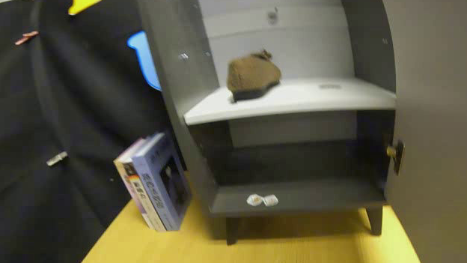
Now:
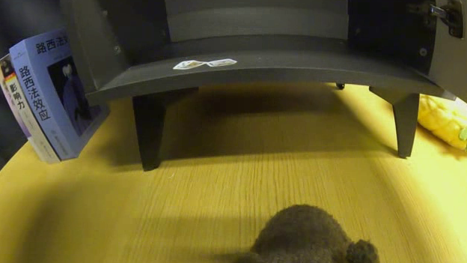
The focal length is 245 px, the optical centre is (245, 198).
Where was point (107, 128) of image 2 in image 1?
[192, 210]
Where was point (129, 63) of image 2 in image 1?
[217, 185]
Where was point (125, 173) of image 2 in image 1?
[215, 245]
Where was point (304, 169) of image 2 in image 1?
[313, 248]
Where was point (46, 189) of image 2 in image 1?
[162, 250]
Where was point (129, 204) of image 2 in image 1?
out of view
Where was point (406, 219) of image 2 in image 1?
out of view
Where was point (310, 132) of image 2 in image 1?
[322, 222]
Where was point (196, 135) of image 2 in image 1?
[256, 224]
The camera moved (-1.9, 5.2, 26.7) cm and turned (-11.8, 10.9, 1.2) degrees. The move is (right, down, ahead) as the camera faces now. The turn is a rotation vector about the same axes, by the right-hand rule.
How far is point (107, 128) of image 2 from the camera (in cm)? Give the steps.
Match in image 1: (192, 210)
Lens distortion: too large to triangulate
Depth by eye ~ 38.0 cm
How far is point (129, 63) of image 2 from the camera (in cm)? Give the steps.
Match in image 1: (217, 185)
Lens distortion: too large to triangulate
Depth by eye ~ 23.7 cm
